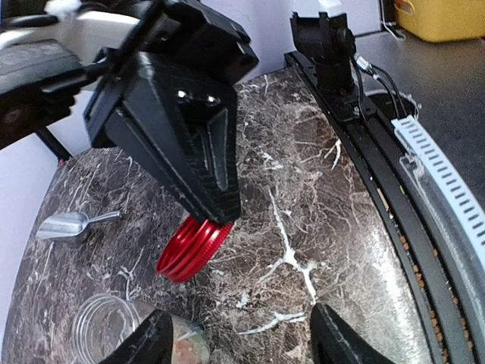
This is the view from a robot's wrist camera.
- range to the red lid from gripper tips: 4.4 centimetres
- the silver metal scoop lateral offset relative to the gripper: Left 28.8 centimetres
- TCP advance needed to reach the silver metal scoop: 25.1 centimetres
